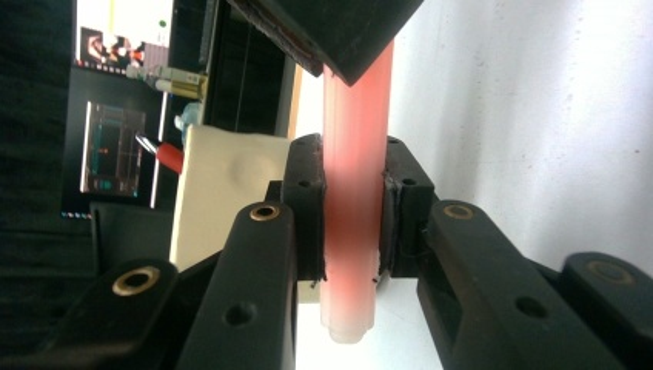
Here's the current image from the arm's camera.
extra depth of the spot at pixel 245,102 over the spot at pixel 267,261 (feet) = 5
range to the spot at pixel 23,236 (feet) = 5
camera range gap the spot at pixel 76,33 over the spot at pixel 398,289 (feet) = 4
